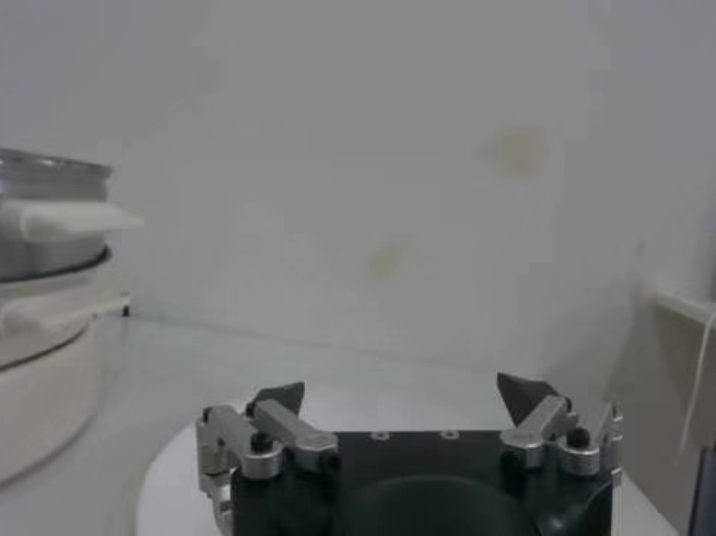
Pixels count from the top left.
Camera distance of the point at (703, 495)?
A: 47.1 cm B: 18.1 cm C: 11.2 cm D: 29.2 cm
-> A: 47.1 cm
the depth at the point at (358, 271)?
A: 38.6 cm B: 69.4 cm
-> B: 69.4 cm
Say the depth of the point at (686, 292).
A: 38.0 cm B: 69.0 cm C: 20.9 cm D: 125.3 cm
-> B: 69.0 cm
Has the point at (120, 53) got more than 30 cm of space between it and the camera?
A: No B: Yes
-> B: Yes
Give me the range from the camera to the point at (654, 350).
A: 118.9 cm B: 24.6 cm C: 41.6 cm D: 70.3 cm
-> D: 70.3 cm
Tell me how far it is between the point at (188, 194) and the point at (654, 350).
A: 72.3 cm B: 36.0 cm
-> A: 72.3 cm
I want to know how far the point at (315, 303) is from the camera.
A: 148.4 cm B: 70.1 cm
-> B: 70.1 cm
